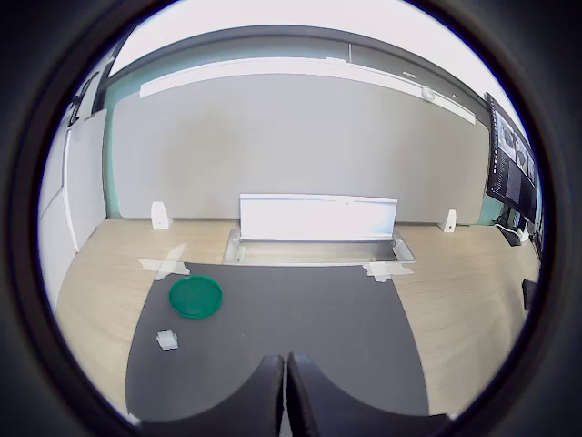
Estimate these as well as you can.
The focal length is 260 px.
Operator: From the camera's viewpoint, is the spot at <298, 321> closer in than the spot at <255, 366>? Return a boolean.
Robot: false
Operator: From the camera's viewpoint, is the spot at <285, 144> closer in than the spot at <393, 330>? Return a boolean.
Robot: false
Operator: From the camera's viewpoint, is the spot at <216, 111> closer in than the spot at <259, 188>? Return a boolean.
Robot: true
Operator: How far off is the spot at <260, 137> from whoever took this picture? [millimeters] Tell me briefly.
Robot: 426 millimeters or so.
